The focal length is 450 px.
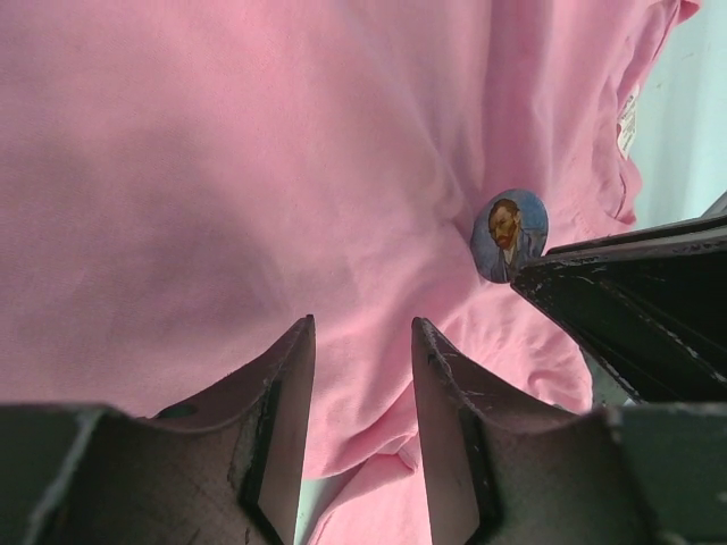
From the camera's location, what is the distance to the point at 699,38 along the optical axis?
360 millimetres

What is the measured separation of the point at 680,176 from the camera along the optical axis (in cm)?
40.9

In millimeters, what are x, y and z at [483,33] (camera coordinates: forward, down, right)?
(191, -105, 50)

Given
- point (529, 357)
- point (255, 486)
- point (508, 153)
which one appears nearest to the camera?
point (255, 486)

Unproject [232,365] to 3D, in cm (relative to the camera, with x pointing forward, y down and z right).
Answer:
(14.6, 2.9, -4.4)

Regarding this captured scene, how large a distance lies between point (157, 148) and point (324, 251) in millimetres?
64

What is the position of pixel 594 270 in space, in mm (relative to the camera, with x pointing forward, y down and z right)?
(151, -2, 78)

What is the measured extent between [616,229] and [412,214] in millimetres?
196

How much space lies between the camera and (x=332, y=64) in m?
0.146

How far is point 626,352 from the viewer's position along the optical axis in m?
0.149

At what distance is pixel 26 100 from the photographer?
0.324ft

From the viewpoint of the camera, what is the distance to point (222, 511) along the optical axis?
2.43 inches

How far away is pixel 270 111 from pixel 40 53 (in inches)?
2.27

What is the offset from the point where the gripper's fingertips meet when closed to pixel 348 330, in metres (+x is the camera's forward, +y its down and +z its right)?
(0.026, 0.004, -0.006)

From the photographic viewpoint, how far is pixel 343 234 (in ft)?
0.541

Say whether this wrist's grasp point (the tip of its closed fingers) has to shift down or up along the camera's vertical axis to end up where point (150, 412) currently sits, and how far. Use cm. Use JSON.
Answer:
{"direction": "down", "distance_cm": 2.3}

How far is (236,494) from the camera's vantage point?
6.1cm

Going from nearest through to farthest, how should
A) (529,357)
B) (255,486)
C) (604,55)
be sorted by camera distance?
(255,486), (604,55), (529,357)

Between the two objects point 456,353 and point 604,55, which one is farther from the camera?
point 604,55

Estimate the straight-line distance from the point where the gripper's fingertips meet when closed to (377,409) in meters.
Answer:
0.056

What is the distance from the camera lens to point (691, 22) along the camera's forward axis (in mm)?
341

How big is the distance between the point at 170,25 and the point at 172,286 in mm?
70

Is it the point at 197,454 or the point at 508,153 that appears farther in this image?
the point at 508,153

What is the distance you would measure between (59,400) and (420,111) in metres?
0.154

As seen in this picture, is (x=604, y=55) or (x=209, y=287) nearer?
(x=209, y=287)

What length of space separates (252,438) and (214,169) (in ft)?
0.285

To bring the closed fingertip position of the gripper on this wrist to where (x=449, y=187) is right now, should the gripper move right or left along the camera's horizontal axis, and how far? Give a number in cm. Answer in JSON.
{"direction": "right", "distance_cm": 3.8}
